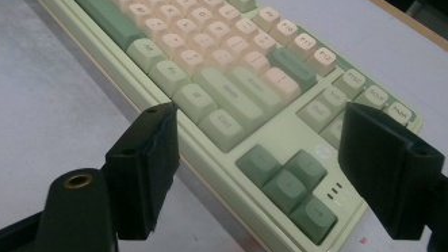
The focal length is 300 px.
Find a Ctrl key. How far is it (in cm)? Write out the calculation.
Pixel: (224, 130)
Opposite edges: (208, 115), (236, 143)
Span in the image = √((236 - 208)² + (143 - 115)²) = 40 px
True span ≈ 2.2 cm
Distance from the camera = focal length · true span / span in the image = 300 · 2.2 / 40 = 16.5 cm
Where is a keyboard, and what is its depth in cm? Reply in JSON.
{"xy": [176, 30], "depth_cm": 20.7}
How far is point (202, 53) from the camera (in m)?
0.198
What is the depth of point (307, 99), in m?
0.200
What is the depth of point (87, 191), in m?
0.066
